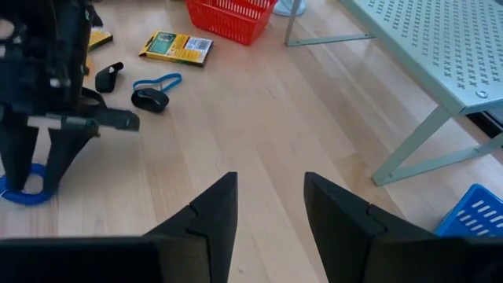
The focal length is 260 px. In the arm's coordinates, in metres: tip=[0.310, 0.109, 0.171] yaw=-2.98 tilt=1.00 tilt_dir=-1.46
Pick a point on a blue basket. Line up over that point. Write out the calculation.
Blue basket: at (474, 219)
Where the gripper would land: (244, 267)
Gap right in the image ≈ 0.271 m
Gap up in the image ≈ 0.054 m
Image right, in the arm's axes = (cos(yaw), sin(yaw)) = (cos(-2.98), sin(-2.98)) = (-0.987, -0.161)
Image up, in the arm's axes = (-sin(yaw), cos(yaw)) = (0.161, -0.987)
Move = gap right × image right + gap up × image up = 0.271 × (-0.987, -0.161) + 0.054 × (0.161, -0.987) = (-0.259, -0.097) m
New position = tip + move = (0.310, 0.109) + (-0.259, -0.097) = (0.051, 0.012) m
Distance to move = √((-0.259)² + (-0.097)²) = 0.277 m
Lined up before moving (within 0.02 m)? 0.277 ≥ 0.02, so no
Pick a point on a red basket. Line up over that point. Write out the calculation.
Red basket: at (234, 19)
Where the gripper would land: (244, 267)
Gap right in the image ≈ -0.028 m
Gap up in the image ≈ 0.389 m
Image right, in the arm's axes = (cos(yaw), sin(yaw)) = (cos(-2.98), sin(-2.98)) = (-0.987, -0.161)
Image up, in the arm's axes = (-sin(yaw), cos(yaw)) = (0.161, -0.987)
Move = gap right × image right + gap up × image up = -0.028 × (-0.987, -0.161) + 0.389 × (0.161, -0.987) = (0.090, -0.379) m
New position = tip + move = (0.310, 0.109) + (0.090, -0.379) = (0.400, -0.270) m
Distance to move = √(0.090² + (-0.379)²) = 0.390 m
Lined up before moving (within 0.02 m)? 0.390 ≥ 0.02, so no
